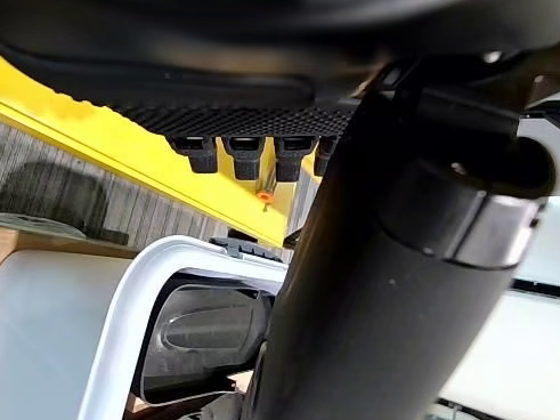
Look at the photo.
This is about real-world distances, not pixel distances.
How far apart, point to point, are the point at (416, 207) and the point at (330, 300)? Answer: approx. 2.8 centimetres
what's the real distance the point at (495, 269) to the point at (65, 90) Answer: approx. 8.5 centimetres
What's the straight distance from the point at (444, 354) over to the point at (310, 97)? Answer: approx. 6.0 centimetres
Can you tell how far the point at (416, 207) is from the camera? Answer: approx. 6.1 centimetres
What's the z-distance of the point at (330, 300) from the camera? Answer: approx. 7.6 centimetres
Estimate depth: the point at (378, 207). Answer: approx. 6.4 centimetres
